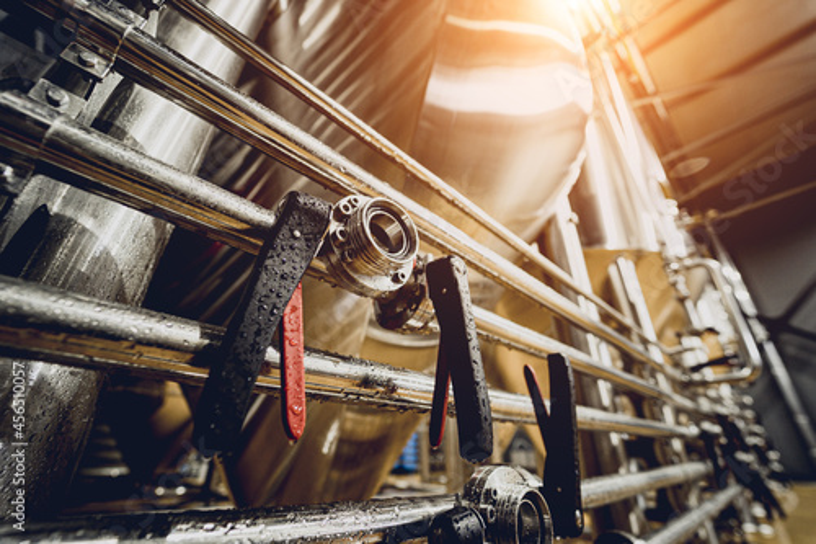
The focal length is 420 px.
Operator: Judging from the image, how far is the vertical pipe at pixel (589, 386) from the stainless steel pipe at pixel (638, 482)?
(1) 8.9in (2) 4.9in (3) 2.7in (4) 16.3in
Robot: (4)
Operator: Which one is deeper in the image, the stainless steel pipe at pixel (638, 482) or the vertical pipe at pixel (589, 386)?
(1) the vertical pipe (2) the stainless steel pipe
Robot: (1)
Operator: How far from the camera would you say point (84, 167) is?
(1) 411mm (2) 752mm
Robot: (1)
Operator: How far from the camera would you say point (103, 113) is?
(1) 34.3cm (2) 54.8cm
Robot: (2)
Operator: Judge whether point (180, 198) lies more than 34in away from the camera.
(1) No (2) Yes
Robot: (1)
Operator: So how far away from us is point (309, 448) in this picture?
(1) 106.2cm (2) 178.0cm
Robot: (1)
